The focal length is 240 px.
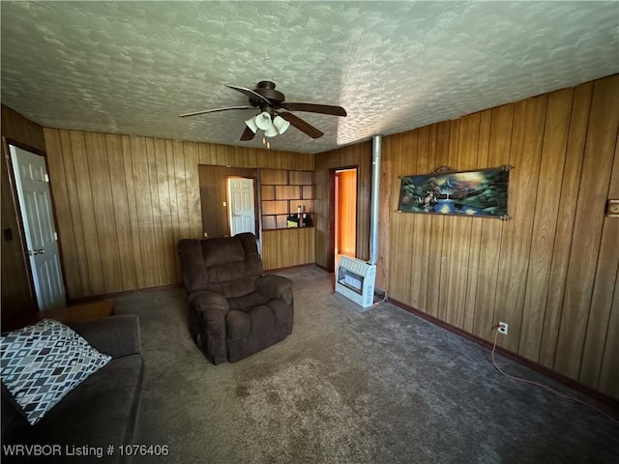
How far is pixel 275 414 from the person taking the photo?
1.72 m

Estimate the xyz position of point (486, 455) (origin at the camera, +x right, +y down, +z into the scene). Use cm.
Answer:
(107, 134, 146)

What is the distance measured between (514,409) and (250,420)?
1.91 metres

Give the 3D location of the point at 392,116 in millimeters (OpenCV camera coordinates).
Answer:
(896, -1252, 2625)

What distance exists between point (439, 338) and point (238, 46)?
10.4 feet

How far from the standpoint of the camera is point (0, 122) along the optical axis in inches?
84.1

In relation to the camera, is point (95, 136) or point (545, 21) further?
point (95, 136)

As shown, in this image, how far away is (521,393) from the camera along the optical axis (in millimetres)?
1918

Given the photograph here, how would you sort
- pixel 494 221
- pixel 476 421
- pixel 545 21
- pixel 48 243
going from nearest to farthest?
1. pixel 545 21
2. pixel 476 421
3. pixel 494 221
4. pixel 48 243

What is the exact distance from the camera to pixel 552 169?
2.02 metres

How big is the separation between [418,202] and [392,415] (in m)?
2.32

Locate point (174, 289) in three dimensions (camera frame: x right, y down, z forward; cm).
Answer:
(-226, 96, 405)

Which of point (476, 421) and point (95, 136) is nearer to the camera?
point (476, 421)

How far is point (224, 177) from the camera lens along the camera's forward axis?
4410 millimetres

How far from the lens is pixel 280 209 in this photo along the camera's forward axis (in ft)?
16.8

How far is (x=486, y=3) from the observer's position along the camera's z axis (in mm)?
1082

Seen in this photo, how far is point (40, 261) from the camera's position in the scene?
2.68m

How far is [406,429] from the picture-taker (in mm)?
1611

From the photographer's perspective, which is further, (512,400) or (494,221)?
(494,221)

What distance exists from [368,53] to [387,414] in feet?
7.88

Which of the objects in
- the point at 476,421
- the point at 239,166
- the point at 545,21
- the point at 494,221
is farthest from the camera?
the point at 239,166

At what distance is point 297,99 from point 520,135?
80.3 inches

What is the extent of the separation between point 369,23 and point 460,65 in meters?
0.80
